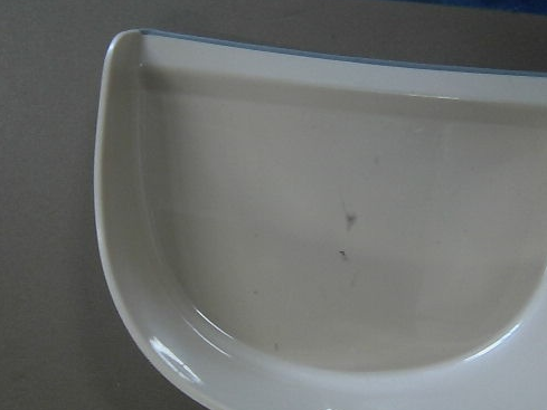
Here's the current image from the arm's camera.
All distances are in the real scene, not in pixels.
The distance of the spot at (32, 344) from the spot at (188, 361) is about 7.0 cm.
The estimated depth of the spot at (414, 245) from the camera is 24.1 cm.
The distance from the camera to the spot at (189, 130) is 24.1 cm.
